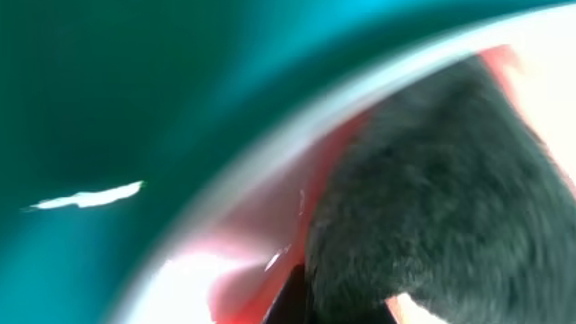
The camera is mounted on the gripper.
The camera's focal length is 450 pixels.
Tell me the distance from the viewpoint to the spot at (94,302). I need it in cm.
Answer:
10.4 cm
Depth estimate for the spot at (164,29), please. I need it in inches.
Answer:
3.0 in
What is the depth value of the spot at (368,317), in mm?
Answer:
70 mm
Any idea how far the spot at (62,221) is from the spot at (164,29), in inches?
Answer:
1.7 in
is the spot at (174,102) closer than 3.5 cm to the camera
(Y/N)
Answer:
N
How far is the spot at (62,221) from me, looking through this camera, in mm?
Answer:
92 mm
